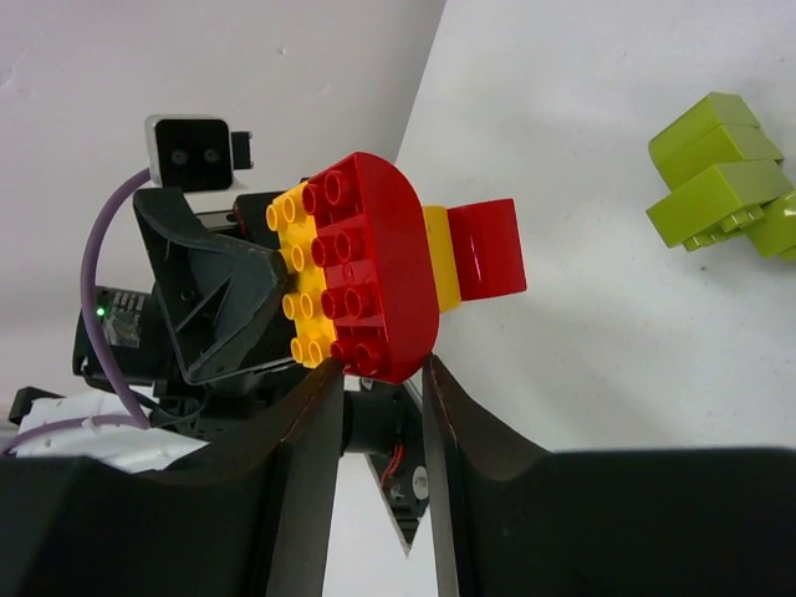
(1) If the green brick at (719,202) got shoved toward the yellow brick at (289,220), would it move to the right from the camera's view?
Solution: No.
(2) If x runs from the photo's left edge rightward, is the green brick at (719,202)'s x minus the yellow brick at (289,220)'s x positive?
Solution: Yes.
